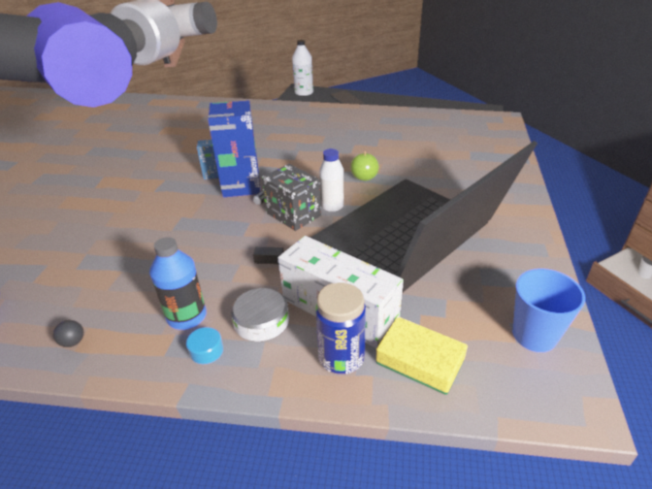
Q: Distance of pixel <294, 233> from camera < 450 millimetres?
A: No.
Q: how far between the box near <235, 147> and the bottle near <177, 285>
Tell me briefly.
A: The distance is about 365 millimetres.
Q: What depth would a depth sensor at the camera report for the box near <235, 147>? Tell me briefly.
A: Estimated at 993 millimetres.
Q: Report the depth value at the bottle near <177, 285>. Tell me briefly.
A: 727 millimetres from the camera.
